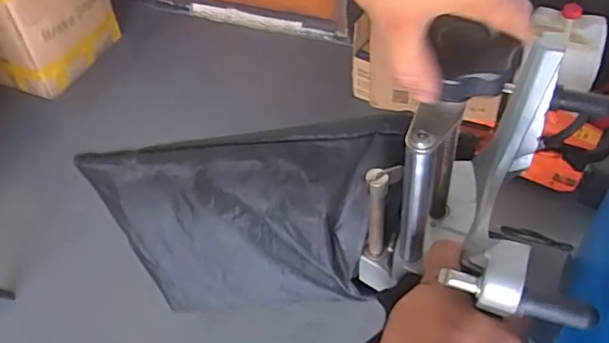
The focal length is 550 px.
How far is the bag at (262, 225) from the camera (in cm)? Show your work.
Edge pixels: (73, 161), (409, 116)
Physical size ≈ 34.7 cm
Size in the image = sqrt((409 - 73)^2 + (161 - 116)^2) = 339 px
Distance = focal length * physical size / size in the image = 550 * 34.7 / 339 = 56.3 cm
